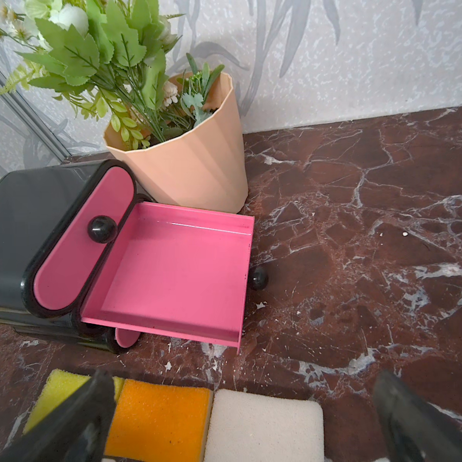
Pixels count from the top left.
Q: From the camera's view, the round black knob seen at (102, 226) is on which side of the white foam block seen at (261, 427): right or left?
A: Left
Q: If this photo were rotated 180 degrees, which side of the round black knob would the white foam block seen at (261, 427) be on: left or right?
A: Left
